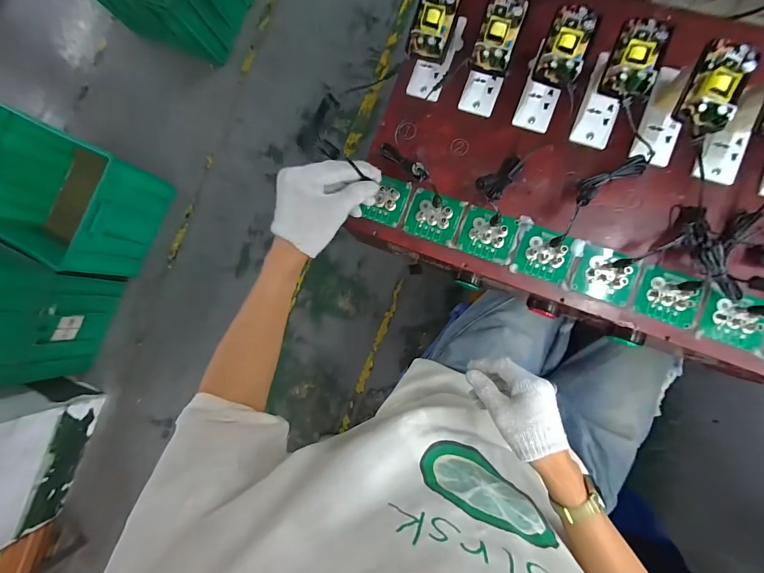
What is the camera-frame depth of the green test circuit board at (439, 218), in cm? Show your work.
Opposite edges: (408, 207), (459, 224)
Real size parallel to the image plane ≈ 7.0 cm
Size in the image = √((459 − 408)² + (224 − 207)²) = 54 px
Focal length ≈ 340 px
Distance = focal length × real size ÷ size in the image = 340 × 7.0 ÷ 54 = 44.1 cm
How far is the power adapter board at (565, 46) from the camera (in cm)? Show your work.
Opposite edges: (581, 5), (551, 86)
Real size parallel to the image plane ≈ 9.2 cm
Size in the image = √((581 − 551)² + (86 − 5)²) = 86 px
Distance = focal length × real size ÷ size in the image = 340 × 9.2 ÷ 86 = 36.4 cm
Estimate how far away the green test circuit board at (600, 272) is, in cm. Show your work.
Opposite edges: (577, 264), (634, 286)
Real size parallel to the image plane ≈ 7.5 cm
Size in the image = √((634 − 577)² + (286 − 264)²) = 61 px
Distance = focal length × real size ÷ size in the image = 340 × 7.5 ÷ 61 = 41.8 cm
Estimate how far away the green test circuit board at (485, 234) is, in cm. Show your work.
Opposite edges: (461, 226), (515, 244)
Real size parallel to the image plane ≈ 7.4 cm
Size in the image = √((515 − 461)² + (244 − 226)²) = 57 px
Distance = focal length × real size ÷ size in the image = 340 × 7.4 ÷ 57 = 44.1 cm
